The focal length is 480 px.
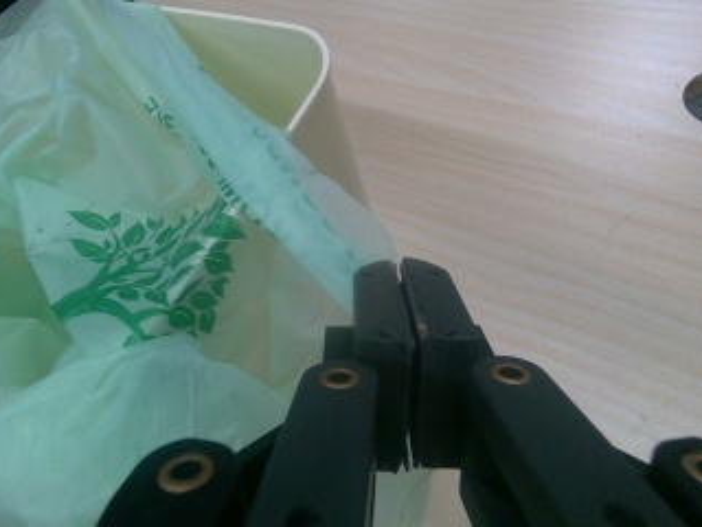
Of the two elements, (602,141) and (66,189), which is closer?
(66,189)

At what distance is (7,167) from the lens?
18.3 cm

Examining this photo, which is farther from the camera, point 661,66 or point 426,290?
point 661,66

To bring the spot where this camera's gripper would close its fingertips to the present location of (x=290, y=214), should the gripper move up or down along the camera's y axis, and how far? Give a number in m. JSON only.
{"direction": "up", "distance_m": 0.018}

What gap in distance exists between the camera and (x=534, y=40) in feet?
1.089

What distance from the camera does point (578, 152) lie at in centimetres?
27.8

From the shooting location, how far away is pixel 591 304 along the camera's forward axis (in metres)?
0.233

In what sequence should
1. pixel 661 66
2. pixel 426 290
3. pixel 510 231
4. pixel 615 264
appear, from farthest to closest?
pixel 661 66 > pixel 510 231 > pixel 615 264 > pixel 426 290

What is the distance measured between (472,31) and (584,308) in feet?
0.750

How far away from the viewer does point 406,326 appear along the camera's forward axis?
0.083m

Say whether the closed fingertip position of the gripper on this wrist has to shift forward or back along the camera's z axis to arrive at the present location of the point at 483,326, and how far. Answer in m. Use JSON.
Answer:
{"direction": "forward", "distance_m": 0.130}

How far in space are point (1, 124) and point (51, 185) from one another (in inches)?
1.25

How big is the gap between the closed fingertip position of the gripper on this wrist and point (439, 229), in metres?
0.171

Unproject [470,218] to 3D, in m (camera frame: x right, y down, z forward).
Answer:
(0.069, -0.026, 0.275)

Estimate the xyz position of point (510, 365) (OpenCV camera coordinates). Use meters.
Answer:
(0.024, 0.015, 0.072)

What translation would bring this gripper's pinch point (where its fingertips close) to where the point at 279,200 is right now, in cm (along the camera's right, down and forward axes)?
(-2.6, -2.2, 0.1)

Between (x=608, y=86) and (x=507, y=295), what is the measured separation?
6.20 inches

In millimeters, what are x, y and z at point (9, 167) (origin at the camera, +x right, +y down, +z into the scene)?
(-131, -37, 183)

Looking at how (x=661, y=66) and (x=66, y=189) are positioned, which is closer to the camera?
(x=66, y=189)

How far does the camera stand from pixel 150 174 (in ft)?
0.614

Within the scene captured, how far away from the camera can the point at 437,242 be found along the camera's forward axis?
27.2 cm

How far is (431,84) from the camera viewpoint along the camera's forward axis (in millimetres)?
336

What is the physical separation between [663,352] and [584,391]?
40mm

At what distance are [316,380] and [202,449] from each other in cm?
1.8

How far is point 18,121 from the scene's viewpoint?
185mm

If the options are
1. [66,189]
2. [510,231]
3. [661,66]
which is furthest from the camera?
[661,66]

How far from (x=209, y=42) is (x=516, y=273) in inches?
7.18
